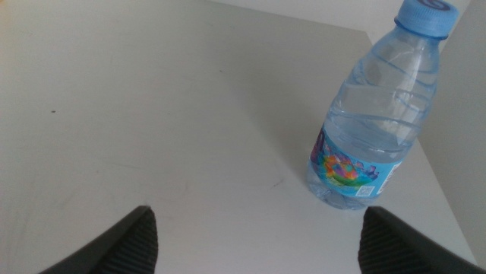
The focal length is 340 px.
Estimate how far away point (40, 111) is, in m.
0.311
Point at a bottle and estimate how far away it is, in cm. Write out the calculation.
Location: (380, 105)
Endpoints: (345, 79), (422, 122)
Apparent size = √((422 - 345)² + (122 - 79)²) = 88 px
Physical size ≈ 5.8 cm
Depth = focal length · physical size / apparent size = 340 · 5.8 / 88 = 22.4 cm
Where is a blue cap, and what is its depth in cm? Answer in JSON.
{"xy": [427, 16], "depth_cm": 19.4}
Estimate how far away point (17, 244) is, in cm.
22.0
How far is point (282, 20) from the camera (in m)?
0.572
